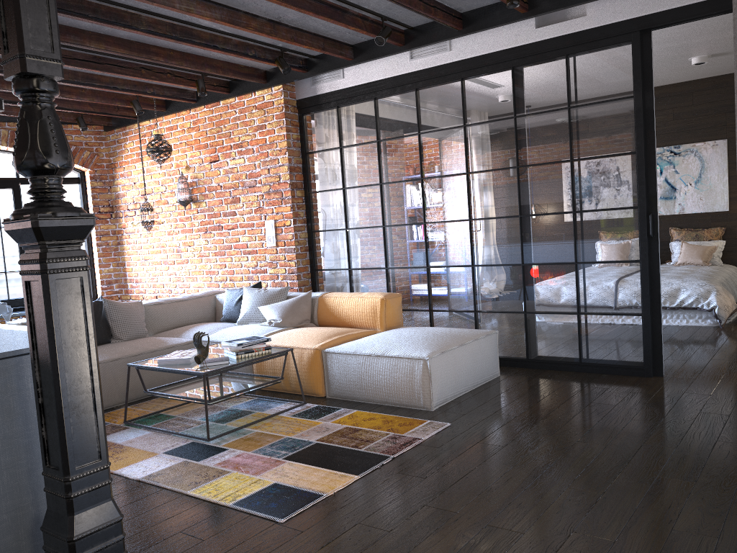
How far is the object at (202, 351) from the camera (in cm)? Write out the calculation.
Edges: (201, 331), (201, 367)
Actual size ≈ 21.4 cm
Apparent size = 367 - 331 = 36 px
Focal length ≈ 640 px
Depth = focal length × actual size / apparent size = 640 × 21.4 / 36 = 380.4 cm
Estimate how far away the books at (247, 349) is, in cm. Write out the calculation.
Edges: (223, 350), (271, 348)
Actual size ≈ 31.4 cm
Apparent size = √((271 - 223)² + (350 - 348)²) = 48 px
Depth = focal length × actual size / apparent size = 640 × 31.4 / 48 = 418.7 cm
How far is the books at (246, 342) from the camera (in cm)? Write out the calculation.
Edges: (222, 346), (270, 338)
Actual size ≈ 31.4 cm
Apparent size = √((270 - 222)² + (346 - 338)²) = 49 px
Depth = focal length × actual size / apparent size = 640 × 31.4 / 49 = 410.1 cm
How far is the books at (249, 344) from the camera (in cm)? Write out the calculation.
Edges: (221, 344), (269, 341)
Actual size ≈ 31.5 cm
Apparent size = √((269 - 221)² + (344 - 341)²) = 48 px
Depth = focal length × actual size / apparent size = 640 × 31.5 / 48 = 420.0 cm
